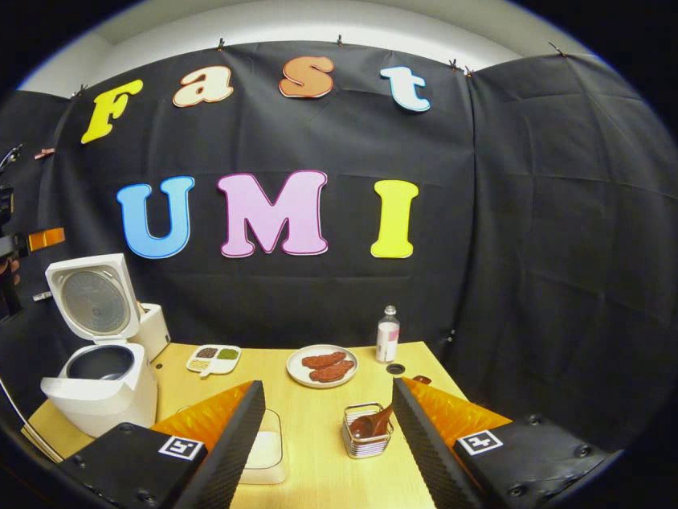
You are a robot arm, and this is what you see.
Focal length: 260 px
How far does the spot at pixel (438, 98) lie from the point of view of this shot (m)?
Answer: Roughly 0.870 metres.
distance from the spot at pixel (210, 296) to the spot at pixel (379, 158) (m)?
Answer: Roughly 0.821 metres in a straight line.
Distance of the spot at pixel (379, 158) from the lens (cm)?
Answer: I'd say 85.2 centimetres.
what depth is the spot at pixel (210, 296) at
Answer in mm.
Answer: Looks like 826 millimetres.
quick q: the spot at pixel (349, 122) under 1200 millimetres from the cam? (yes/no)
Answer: Yes
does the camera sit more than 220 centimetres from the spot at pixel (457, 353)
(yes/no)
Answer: No
